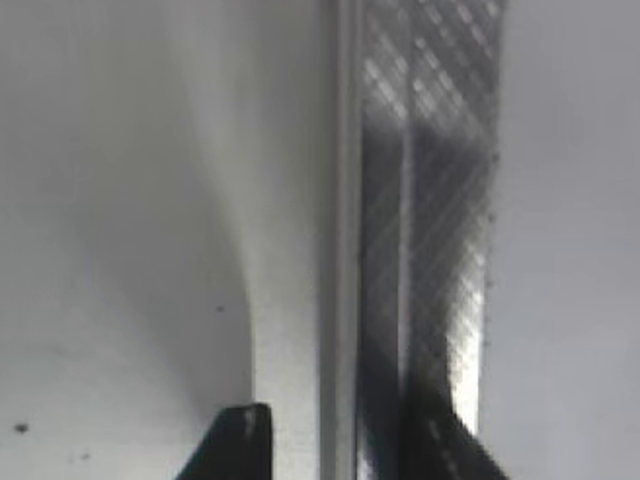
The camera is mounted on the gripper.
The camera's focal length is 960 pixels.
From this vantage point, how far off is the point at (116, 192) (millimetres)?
about 110 millimetres
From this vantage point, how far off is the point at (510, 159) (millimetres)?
about 110 millimetres
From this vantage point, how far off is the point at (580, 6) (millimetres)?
about 105 millimetres
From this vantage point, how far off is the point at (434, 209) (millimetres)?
about 110 millimetres
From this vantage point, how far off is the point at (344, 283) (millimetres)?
about 116 millimetres
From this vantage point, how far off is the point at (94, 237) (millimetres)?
about 114 millimetres
